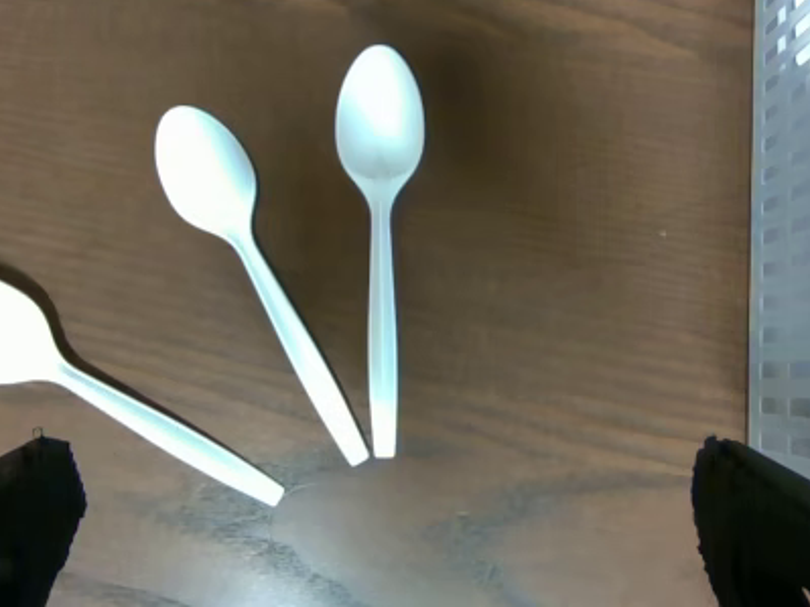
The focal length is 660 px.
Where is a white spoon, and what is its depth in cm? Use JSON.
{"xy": [380, 106], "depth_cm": 27.9}
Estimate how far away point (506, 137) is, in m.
0.288
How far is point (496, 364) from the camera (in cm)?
26.9
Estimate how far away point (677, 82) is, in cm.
29.6
